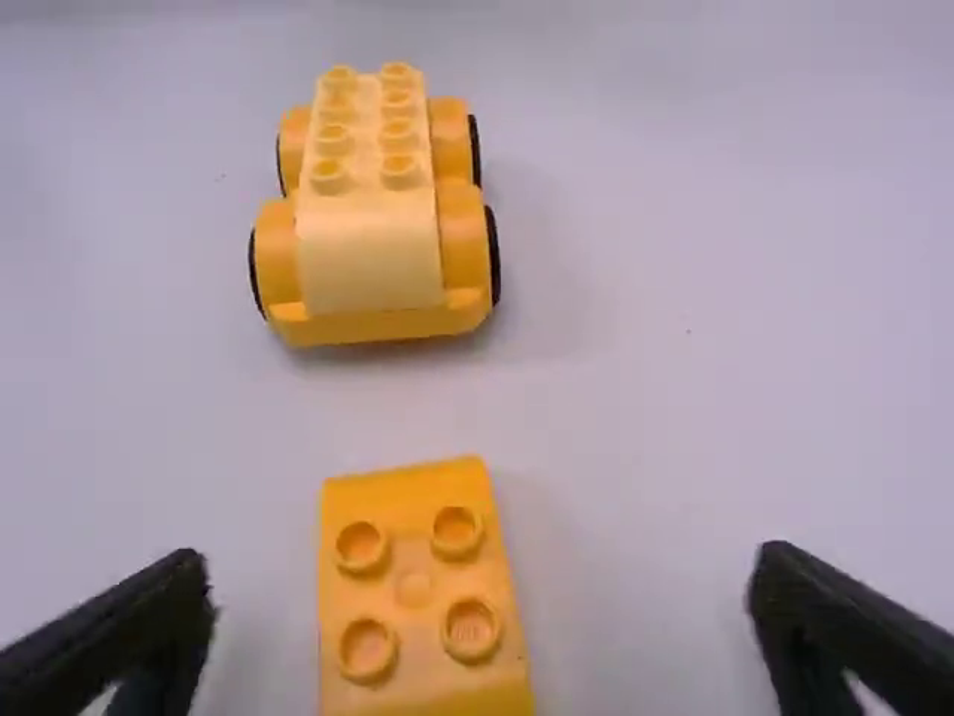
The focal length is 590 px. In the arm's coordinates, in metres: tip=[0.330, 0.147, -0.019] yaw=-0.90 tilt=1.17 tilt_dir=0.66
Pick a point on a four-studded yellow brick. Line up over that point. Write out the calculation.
Four-studded yellow brick: pixel (425, 598)
Going straight down, the gripper lands at: (483, 580)
Error right in the image ~ -0.009 m
Error up in the image ~ -0.003 m
Image right, in the arm's axes = (cos(yaw), sin(yaw)) = (cos(-0.90), sin(-0.90)) = (0.622, -0.783)
Image up, in the arm's axes = (-sin(yaw), cos(yaw)) = (0.783, 0.622)
Move = error right * image right + error up * image up = -0.009 * (0.622, -0.783) + (-0.003) * (0.783, 0.622) = (-0.008, 0.005) m
Target = tip + move = (0.330, 0.147) + (-0.008, 0.005) = (0.322, 0.152) m
Length of the move = sqrt((-0.008)**2 + 0.005**2) = 0.009 m
Already lined up (within 0.02 m)? 0.009 < 0.02, so yes
